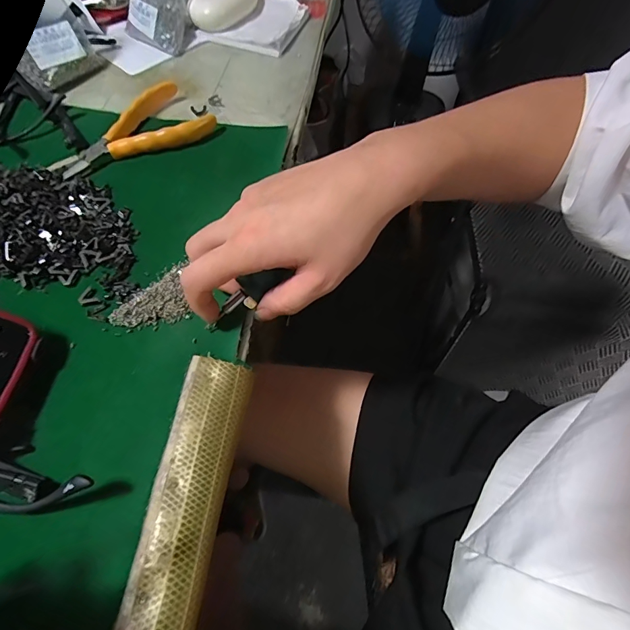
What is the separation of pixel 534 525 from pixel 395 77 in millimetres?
952

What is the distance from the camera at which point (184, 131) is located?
350 millimetres

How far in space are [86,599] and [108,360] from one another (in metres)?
0.131

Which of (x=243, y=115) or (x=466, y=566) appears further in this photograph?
(x=243, y=115)

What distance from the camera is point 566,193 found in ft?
0.915

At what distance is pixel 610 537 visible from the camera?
0.166 meters

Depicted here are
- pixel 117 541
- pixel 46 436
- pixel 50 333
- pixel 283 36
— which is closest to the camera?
pixel 117 541

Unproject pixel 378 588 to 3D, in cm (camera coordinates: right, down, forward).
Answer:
(7.6, 32.4, 45.7)

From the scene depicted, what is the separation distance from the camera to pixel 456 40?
2.480 feet

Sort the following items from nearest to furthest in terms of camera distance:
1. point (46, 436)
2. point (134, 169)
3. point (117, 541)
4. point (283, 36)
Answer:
point (117, 541)
point (46, 436)
point (134, 169)
point (283, 36)

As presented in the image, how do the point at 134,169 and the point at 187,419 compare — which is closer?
the point at 187,419

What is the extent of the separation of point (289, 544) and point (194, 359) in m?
0.855

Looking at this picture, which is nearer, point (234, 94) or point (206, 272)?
point (206, 272)

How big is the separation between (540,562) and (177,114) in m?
0.454

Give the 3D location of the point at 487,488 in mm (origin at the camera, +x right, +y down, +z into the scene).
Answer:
(137, 138, 306)

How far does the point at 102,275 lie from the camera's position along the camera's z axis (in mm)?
284

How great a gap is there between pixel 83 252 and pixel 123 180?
0.083m

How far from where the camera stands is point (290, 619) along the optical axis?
839 millimetres

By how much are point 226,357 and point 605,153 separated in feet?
0.909

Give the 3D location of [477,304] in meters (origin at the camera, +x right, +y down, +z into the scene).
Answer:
(0.332, -0.021, 0.789)

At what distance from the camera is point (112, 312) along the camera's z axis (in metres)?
0.270

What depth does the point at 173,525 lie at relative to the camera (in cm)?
20.6

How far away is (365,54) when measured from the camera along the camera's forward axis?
111.2 centimetres
